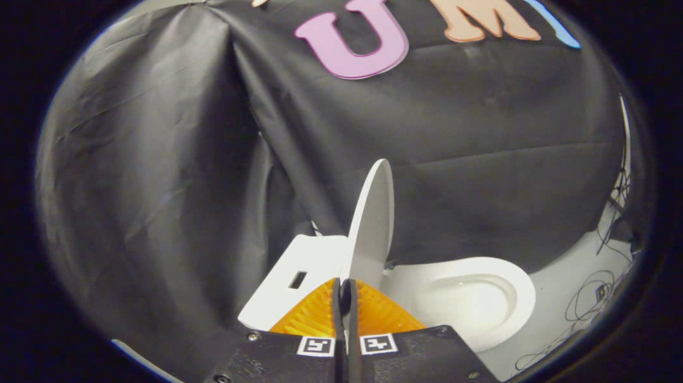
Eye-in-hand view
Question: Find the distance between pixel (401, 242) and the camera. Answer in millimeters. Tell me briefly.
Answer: Pixel (401, 242) sits 662 millimeters from the camera.

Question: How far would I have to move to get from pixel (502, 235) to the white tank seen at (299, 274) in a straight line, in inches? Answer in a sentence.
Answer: The segment joining pixel (502, 235) and the white tank seen at (299, 274) has a length of 23.8 inches.

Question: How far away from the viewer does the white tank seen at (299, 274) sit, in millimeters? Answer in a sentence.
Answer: Relative to the camera, the white tank seen at (299, 274) sits at a depth of 432 millimeters.

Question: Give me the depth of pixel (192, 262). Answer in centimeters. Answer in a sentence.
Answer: The estimated depth of pixel (192, 262) from the camera is 40.3 centimeters.

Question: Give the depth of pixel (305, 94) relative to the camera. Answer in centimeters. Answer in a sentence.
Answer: From where the picture was taken, pixel (305, 94) is about 51.5 centimeters away.

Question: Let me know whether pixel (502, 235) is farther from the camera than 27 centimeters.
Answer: Yep

